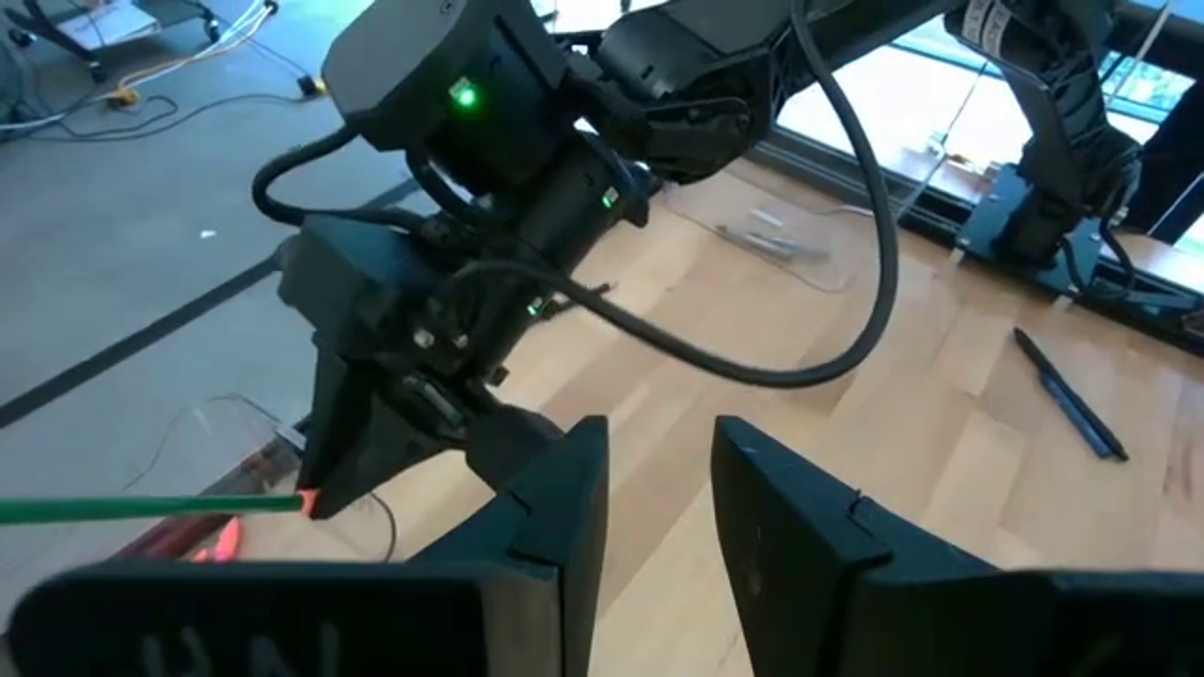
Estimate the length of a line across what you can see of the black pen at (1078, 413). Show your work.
True size ≈ 13.4 cm
Edge pixels: (1014, 337), (1119, 460)
Size in the image = √((1119 − 1014)² + (460 − 337)²) = 162 px
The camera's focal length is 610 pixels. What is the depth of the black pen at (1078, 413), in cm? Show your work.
Distance from the camera = focal length × true size ÷ size in the image = 610 × 13.4 ÷ 162 = 50.5 cm
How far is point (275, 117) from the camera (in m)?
2.44
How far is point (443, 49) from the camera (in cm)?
20.0
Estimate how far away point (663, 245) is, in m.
0.64
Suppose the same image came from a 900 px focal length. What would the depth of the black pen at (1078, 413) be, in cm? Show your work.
Distance from the camera = focal length × true size ÷ size in the image = 900 × 13.4 ÷ 162 = 74.4 cm
